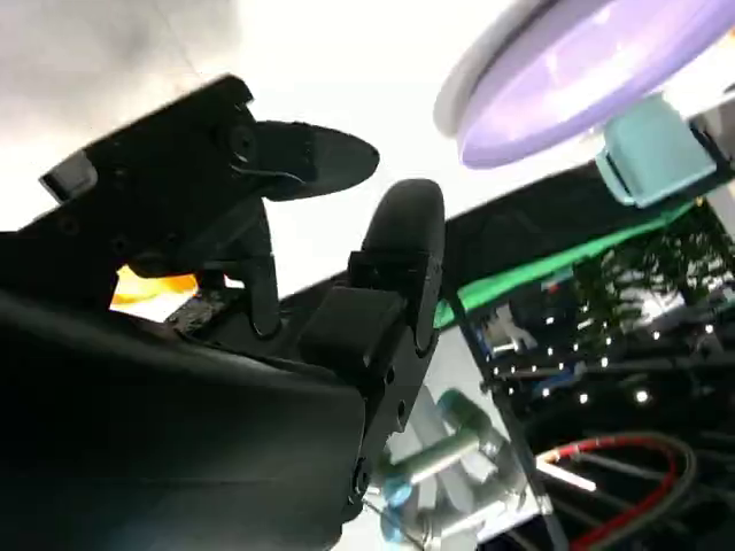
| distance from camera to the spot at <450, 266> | 33.6 inches. |
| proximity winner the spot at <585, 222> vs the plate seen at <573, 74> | The plate seen at <573, 74>. |
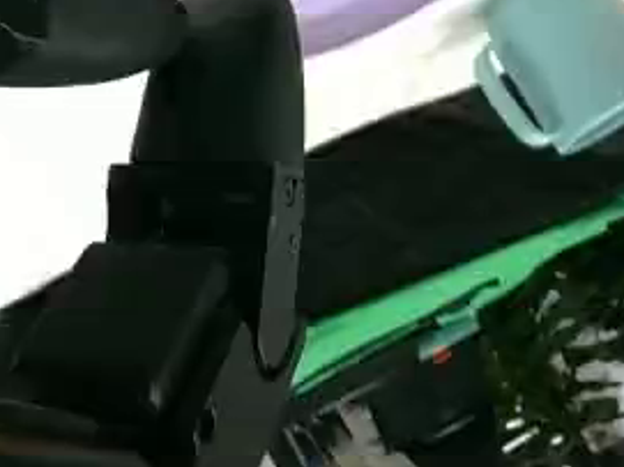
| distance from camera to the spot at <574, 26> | 20.8 inches. |
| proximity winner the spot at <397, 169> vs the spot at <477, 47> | The spot at <477, 47>. |
